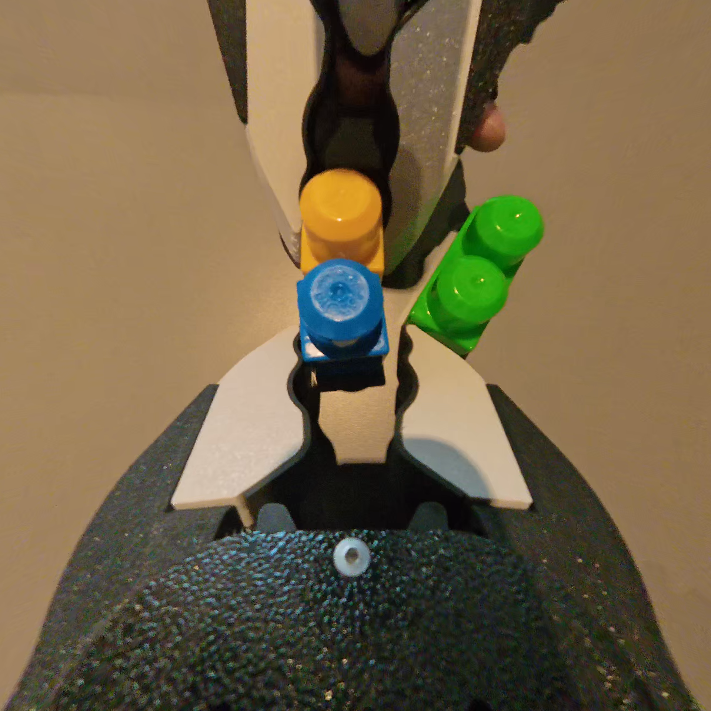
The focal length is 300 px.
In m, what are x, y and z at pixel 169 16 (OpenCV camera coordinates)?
(-0.114, -0.208, 0.184)

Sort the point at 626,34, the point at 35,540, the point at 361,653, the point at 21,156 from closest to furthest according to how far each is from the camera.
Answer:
1. the point at 361,653
2. the point at 35,540
3. the point at 21,156
4. the point at 626,34

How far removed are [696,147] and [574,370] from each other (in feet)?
0.511

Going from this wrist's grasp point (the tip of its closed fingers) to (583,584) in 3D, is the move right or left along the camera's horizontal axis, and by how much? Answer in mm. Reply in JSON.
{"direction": "right", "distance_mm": 38}

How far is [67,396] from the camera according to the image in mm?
138

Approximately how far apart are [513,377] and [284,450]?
4.63 inches

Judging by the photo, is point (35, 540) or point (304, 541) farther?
point (35, 540)

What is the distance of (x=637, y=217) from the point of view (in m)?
0.161

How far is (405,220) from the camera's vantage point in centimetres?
12.4

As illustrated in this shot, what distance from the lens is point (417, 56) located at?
97 mm

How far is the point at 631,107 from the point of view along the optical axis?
175 millimetres

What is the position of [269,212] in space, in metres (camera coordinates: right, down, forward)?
(-0.046, -0.076, 0.159)

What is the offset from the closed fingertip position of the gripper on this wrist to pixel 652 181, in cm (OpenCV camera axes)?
(16.5, -8.5, 2.3)

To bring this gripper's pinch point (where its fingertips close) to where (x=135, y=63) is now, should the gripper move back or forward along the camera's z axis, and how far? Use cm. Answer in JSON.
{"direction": "forward", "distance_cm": 3.4}

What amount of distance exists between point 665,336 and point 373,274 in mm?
159

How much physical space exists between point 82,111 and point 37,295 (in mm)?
111

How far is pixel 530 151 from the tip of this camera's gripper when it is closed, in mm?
146

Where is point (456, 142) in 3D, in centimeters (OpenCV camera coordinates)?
(3.7, -7.7, 10.8)

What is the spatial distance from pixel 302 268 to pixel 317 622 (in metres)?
0.102

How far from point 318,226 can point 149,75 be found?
0.598 ft

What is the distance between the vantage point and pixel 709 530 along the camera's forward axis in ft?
0.427

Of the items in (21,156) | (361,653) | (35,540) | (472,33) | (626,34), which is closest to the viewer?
(361,653)

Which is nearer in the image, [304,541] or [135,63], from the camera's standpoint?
[304,541]

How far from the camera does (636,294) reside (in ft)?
0.498

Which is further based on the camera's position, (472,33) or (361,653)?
(472,33)

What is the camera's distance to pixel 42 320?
0.145 metres

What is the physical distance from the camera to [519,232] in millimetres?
114
